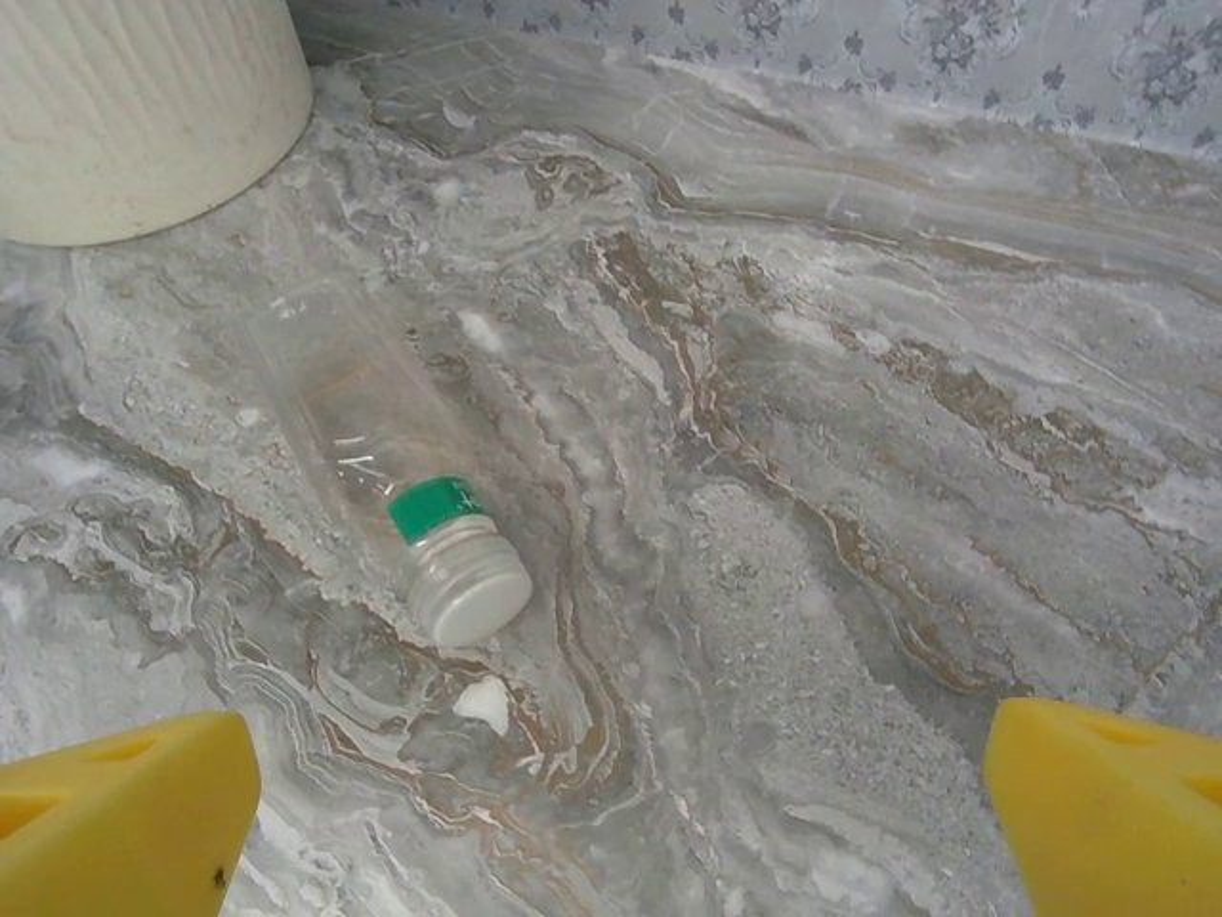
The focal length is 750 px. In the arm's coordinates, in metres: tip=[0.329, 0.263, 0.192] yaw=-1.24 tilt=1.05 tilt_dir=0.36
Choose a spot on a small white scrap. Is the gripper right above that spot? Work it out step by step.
Small white scrap: at (485, 698)
Where the gripper would land: (655, 879)
Offset right in the image: about -0.059 m
Offset up in the image: about 0.058 m
Image right, in the arm's axes = (cos(yaw), sin(yaw)) = (cos(-1.24), sin(-1.24)) = (0.325, -0.946)
Image up, in the arm's axes = (-sin(yaw), cos(yaw)) = (0.946, 0.325)
Move = offset right * image right + offset up * image up = -0.059 * (0.325, -0.946) + 0.058 * (0.946, 0.325) = (0.036, 0.075) m
Target = tip + move = (0.329, 0.263) + (0.036, 0.075) = (0.365, 0.338) m
Length of the move = sqrt(0.036^2 + 0.075^2) = 0.083 m
Lined up (within 0.02 m)? 0.083 >= 0.02, so no
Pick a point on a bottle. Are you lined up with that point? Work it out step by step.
Bottle: at (371, 430)
Where the gripper would land: (655, 879)
Offset right in the image: about -0.120 m
Offset up in the image: about 0.178 m
Image right, in the arm's axes = (cos(yaw), sin(yaw)) = (cos(-1.24), sin(-1.24)) = (0.325, -0.946)
Image up, in the arm's axes = (-sin(yaw), cos(yaw)) = (0.946, 0.325)
Move = offset right * image right + offset up * image up = -0.120 * (0.325, -0.946) + 0.178 * (0.946, 0.325) = (0.129, 0.171) m
Target = tip + move = (0.329, 0.263) + (0.129, 0.171) = (0.458, 0.434) m
Length of the move = sqrt(0.129^2 + 0.171^2) = 0.214 m
Lined up (within 0.02 m)? 0.214 >= 0.02, so no
